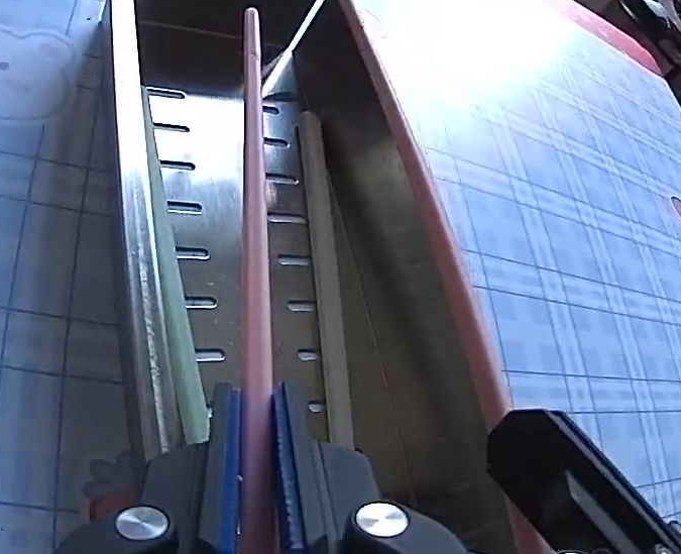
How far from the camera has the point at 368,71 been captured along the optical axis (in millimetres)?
208

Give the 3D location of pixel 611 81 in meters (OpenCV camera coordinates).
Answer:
(0.222, -0.152, 0.448)

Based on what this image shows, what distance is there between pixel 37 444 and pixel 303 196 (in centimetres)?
12.2

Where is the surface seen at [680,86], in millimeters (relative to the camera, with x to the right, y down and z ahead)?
(711, -374, 1098)

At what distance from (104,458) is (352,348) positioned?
84 mm

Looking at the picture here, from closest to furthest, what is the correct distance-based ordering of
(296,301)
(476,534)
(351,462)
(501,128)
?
(351,462), (476,534), (296,301), (501,128)

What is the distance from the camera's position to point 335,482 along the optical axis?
0.09 meters

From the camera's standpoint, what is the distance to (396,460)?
181 mm

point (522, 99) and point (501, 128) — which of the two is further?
point (522, 99)

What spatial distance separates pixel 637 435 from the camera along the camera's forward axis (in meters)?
0.25

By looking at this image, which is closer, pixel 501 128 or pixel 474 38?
pixel 501 128

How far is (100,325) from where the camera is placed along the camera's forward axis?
0.511 ft

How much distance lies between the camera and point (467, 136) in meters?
0.29

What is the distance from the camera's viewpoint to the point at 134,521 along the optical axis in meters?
0.08

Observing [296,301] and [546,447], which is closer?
[546,447]

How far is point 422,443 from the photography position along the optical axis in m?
0.18

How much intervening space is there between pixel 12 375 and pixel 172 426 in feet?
0.18

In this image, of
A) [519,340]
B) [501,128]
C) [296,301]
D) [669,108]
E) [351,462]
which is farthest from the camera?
[669,108]

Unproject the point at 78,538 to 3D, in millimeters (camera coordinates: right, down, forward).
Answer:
(-33, 35, 72)

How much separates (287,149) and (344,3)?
61mm

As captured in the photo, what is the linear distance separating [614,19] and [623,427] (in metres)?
1.14

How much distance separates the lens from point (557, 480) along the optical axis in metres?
0.12

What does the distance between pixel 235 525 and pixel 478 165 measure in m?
0.23
